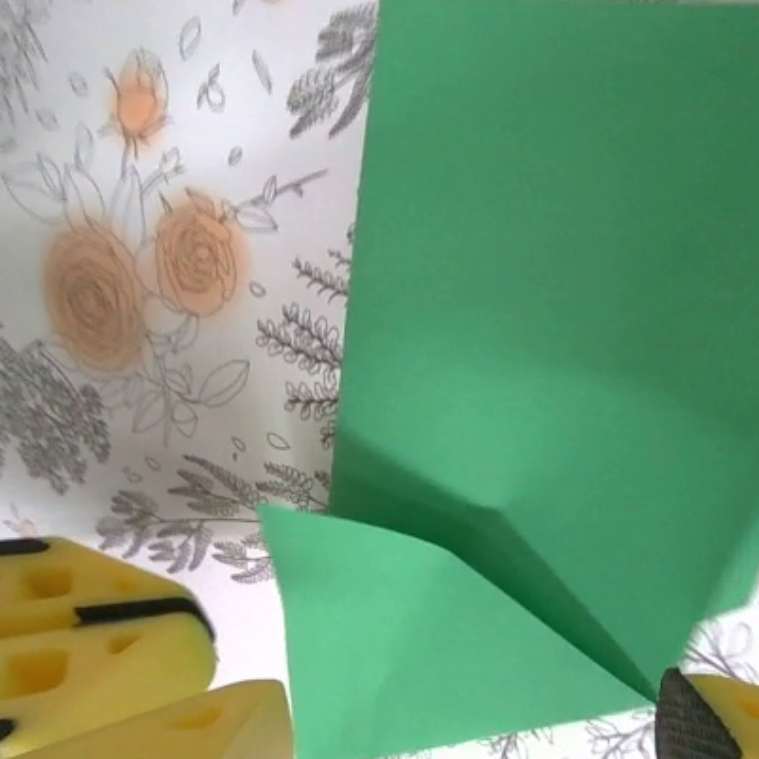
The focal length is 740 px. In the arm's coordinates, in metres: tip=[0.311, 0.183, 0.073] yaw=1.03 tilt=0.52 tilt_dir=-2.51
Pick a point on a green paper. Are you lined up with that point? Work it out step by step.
Green paper: pixel (623, 199)
Spot straight below the gripper: (619, 541)
Gap right in the picture ≈ -0.001 m
Gap up in the picture ≈ 0.064 m
Picture right, in the arm's axes = (cos(yaw), sin(yaw)) = (cos(1.03), sin(1.03)) = (0.515, 0.857)
Picture up, in the arm's axes = (-sin(yaw), cos(yaw)) = (-0.857, 0.515)
Move = gap right × picture right + gap up × picture up = -0.001 × (0.515, 0.857) + 0.064 × (-0.857, 0.515) = (-0.055, 0.032) m
New position = tip + move = (0.311, 0.183) + (-0.055, 0.032) = (0.256, 0.215) m
Distance to move = √((-0.055)² + 0.032²) = 0.064 m
Lined up (within 0.02 m)? 0.064 ≥ 0.02, so no
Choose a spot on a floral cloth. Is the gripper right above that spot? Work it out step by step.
Floral cloth: pixel (110, 161)
Spot straight below the gripper: (619, 541)
Gap right in the picture ≈ -0.133 m
Gap up in the picture ≈ 0.079 m
Picture right, in the arm's axes = (cos(yaw), sin(yaw)) = (cos(1.03), sin(1.03)) = (0.515, 0.857)
Picture up, in the arm's axes = (-sin(yaw), cos(yaw)) = (-0.857, 0.515)
Move = gap right × picture right + gap up × picture up = -0.133 × (0.515, 0.857) + 0.079 × (-0.857, 0.515) = (-0.136, -0.073) m
New position = tip + move = (0.311, 0.183) + (-0.136, -0.073) = (0.175, 0.110) m
Distance to move = √((-0.136)² + (-0.073)²) = 0.154 m
Lined up (within 0.02 m)? 0.154 ≥ 0.02, so no
